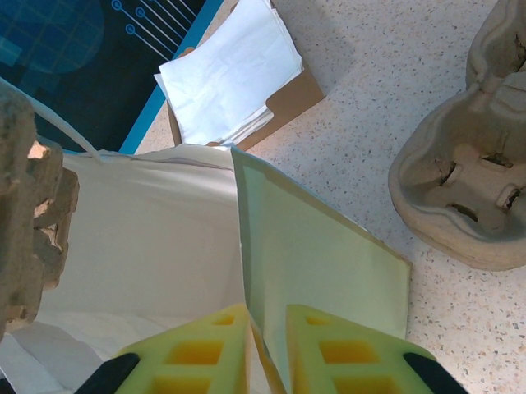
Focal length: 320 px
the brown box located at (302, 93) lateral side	right
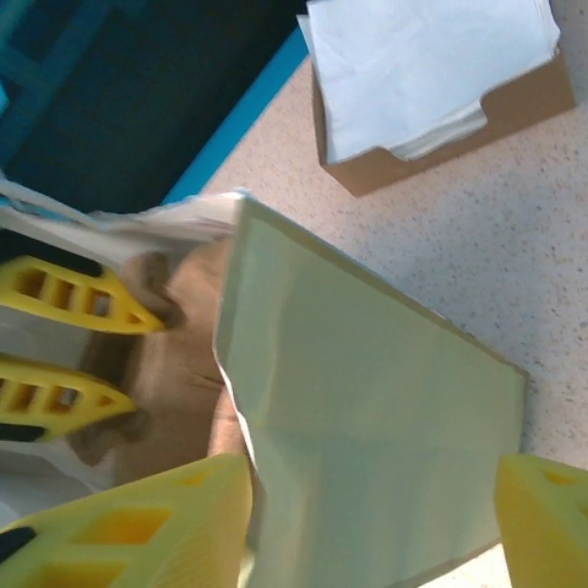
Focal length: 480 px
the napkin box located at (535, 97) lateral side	right
